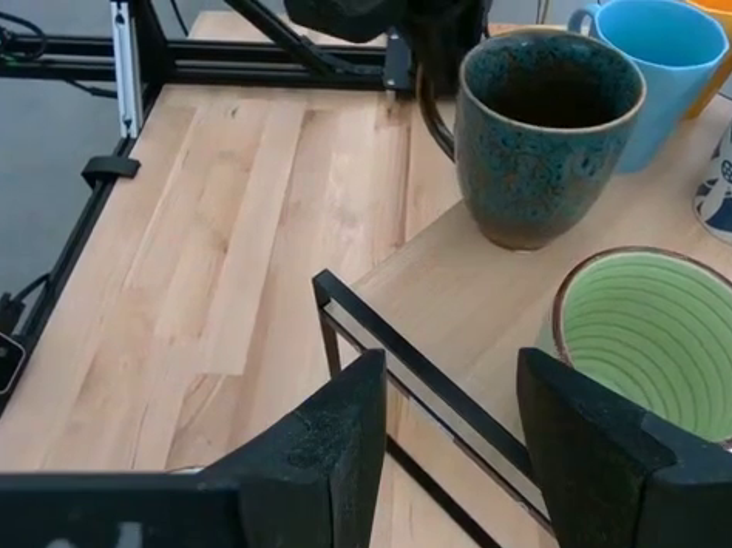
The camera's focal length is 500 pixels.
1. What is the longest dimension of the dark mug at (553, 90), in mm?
131 millimeters.
